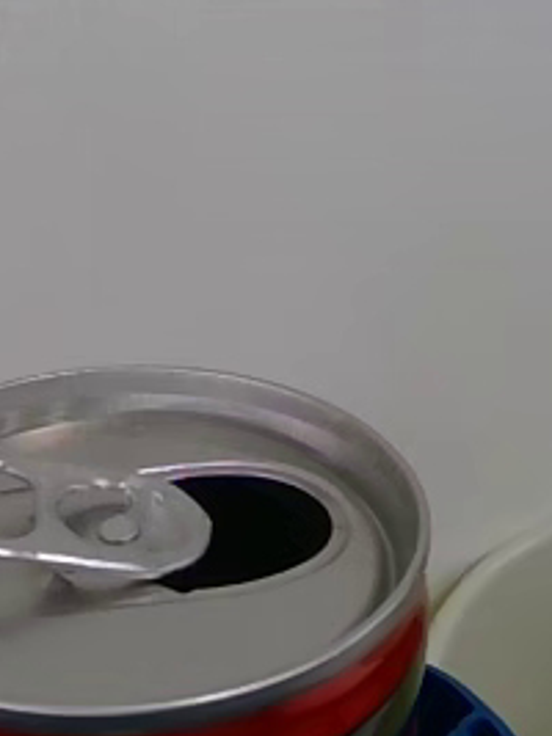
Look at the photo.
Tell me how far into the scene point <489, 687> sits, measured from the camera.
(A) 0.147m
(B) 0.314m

B

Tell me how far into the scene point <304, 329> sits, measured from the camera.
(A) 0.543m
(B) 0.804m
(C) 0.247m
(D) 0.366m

C

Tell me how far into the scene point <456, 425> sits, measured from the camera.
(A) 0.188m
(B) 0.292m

B

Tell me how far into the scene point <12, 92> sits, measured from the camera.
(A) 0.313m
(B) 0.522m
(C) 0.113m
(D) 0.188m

D

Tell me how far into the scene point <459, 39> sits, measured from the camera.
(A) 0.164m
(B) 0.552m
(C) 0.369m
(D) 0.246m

D

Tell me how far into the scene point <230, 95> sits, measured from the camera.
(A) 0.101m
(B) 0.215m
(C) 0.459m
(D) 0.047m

B

